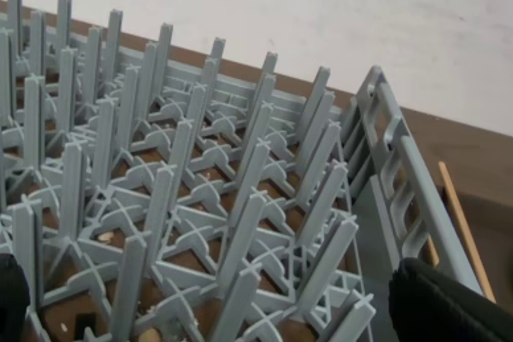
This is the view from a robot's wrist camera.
Q: How close are the fingertips to the dish rack located at (123, 165), distance-wise?
(A) 13.9 centimeters
(B) 27.1 centimeters
A: B
